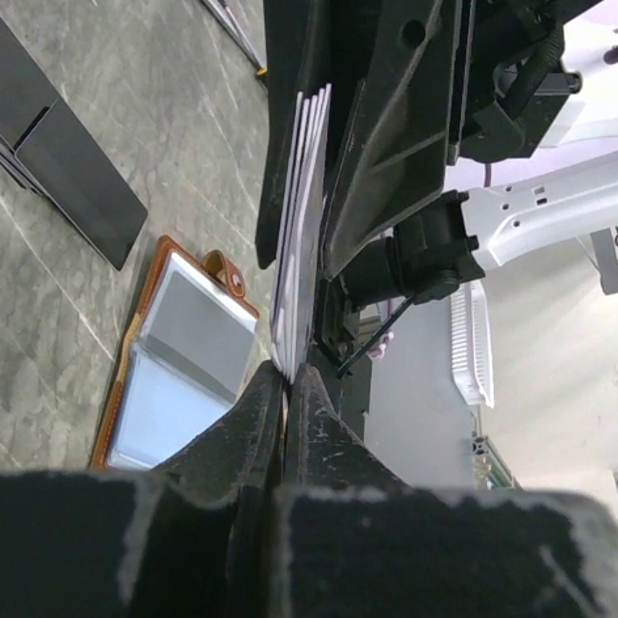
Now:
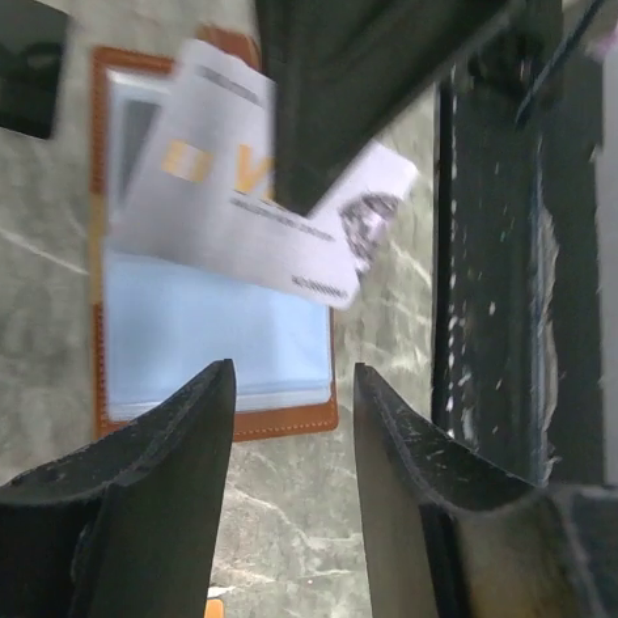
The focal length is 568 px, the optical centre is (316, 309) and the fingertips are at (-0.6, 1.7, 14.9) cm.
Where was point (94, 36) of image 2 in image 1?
[154, 228]
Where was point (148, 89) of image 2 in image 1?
[188, 273]
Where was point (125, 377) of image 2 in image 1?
[127, 435]
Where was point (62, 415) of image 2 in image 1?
[73, 450]
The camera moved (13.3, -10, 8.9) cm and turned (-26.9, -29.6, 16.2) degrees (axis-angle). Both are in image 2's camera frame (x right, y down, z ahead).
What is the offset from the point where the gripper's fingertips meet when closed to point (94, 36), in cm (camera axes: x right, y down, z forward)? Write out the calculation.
In image 1: (154, 228)
Lens distortion: small
With the camera's turn undone = (154, 228) rotated by (26.9, 29.6, -16.2) degrees = (391, -69)
Disparity in x = 391 - 94 = 297 px
Pixels from centre = 391 - 316 = 75 px
Depth = (focal length * move right - pixels from centre * move ahead) / disparity = (568 * 13.3 - 75 * 8.9) / 297 = (7554.4 - 667.5) / 297 = 6886.9 / 297 = 23.2 cm
Right of the camera: about -9.2 cm
Down from the camera: about -11.3 cm
From the fingertips = (right, down, depth) - fingertips = (-9.2, -11.3, 23.2) - (-0.6, 1.7, 14.9) = (-8.6, -13.0, 8.3) cm
Between the fingers? no
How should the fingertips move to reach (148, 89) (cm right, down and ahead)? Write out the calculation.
In image 1: (188, 273)
Lens distortion: small
With the camera's turn undone = (188, 273) rotated by (26.9, 29.6, -16.2) degrees = (443, -31)
Disparity in x = 443 - 148 = 295 px
Pixels from centre = 443 - 316 = 127 px
Depth = (focal length * move right - pixels from centre * move ahead) / disparity = (568 * 13.3 - 127 * 8.9) / 295 = (7554.4 - 1130.3) / 295 = 6424.1 / 295 = 21.8 cm
Right of the camera = (x - centre x) * depth / focal length = (148 - 316) * 21.8 / 568 = -6.4 cm
Down from the camera = (y - centre y) * depth / focal length = (89 - 309) * 21.8 / 568 = -8.4 cm
From the fingertips = (right, down, depth) - fingertips = (-6.4, -8.4, 21.8) - (-0.6, 1.7, 14.9) = (-5.8, -10.1, 6.9) cm
Between the fingers? no
